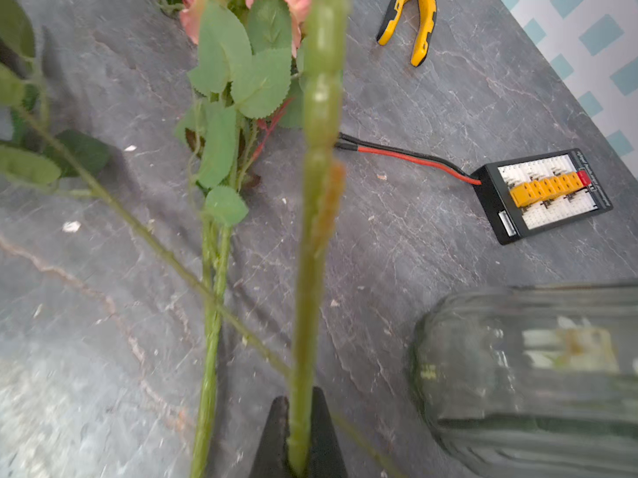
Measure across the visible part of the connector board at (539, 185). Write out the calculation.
Physical size ≈ 6.7 cm
Edge pixels: (530, 157), (553, 226)
Size in pixels = sqrt((553 - 530)^2 + (226 - 157)^2) = 73 px
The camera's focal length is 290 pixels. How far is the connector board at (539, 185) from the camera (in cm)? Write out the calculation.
Depth = focal length * physical size / size in pixels = 290 * 6.7 / 73 = 26.6 cm
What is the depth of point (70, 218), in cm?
17.3
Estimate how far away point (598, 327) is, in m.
0.116
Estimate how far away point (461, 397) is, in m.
0.156
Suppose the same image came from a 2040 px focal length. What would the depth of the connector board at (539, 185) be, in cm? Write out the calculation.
Depth = focal length * physical size / size in pixels = 2040 * 6.7 / 73 = 187.2 cm
